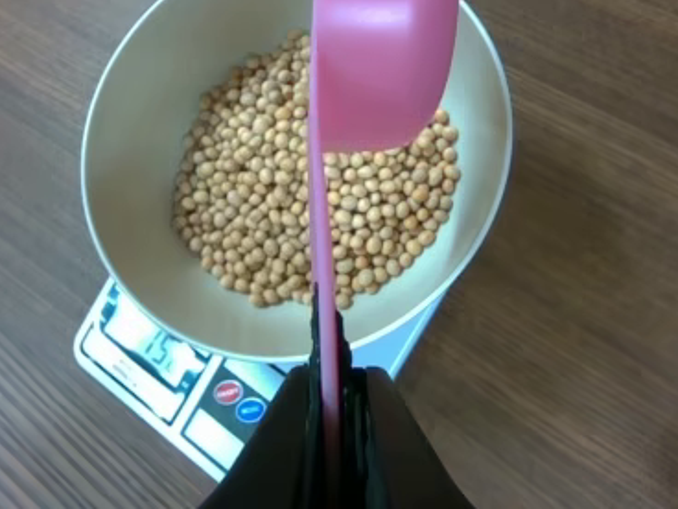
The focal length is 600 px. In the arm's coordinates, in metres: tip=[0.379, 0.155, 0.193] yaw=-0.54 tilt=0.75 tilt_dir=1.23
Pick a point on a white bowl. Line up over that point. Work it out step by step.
White bowl: pixel (225, 13)
Going straight down, the gripper lands at: (338, 395)
Gap right in the picture ≈ -0.077 m
Gap up in the picture ≈ 0.156 m
Picture right, in the arm's axes = (cos(yaw), sin(yaw)) = (cos(-0.54), sin(-0.54)) = (0.858, -0.514)
Picture up, in the arm's axes = (-sin(yaw), cos(yaw)) = (0.514, 0.858)
Move = gap right × picture right + gap up × picture up = -0.077 × (0.858, -0.514) + 0.156 × (0.514, 0.858) = (0.014, 0.173) m
New position = tip + move = (0.379, 0.155) + (0.014, 0.173) = (0.393, 0.328) m
Distance to move = √(0.014² + 0.173²) = 0.174 m
Lined up to begin with (within 0.02 m)? 0.174 ≥ 0.02, so no
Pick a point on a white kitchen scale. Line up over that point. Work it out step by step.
White kitchen scale: pixel (196, 391)
Going straight down, the gripper lands at: (338, 395)
Gap right in the picture ≈ -0.107 m
Gap up in the picture ≈ -0.010 m
Picture right, in the arm's axes = (cos(yaw), sin(yaw)) = (cos(-0.54), sin(-0.54)) = (0.858, -0.514)
Picture up, in the arm's axes = (-sin(yaw), cos(yaw)) = (0.514, 0.858)
Move = gap right × picture right + gap up × picture up = -0.107 × (0.858, -0.514) + (-0.010) × (0.514, 0.858) = (-0.097, 0.046) m
New position = tip + move = (0.379, 0.155) + (-0.097, 0.046) = (0.282, 0.201) m
Distance to move = √((-0.097)² + 0.046²) = 0.107 m
Lined up to begin with (within 0.02 m)? 0.107 ≥ 0.02, so no
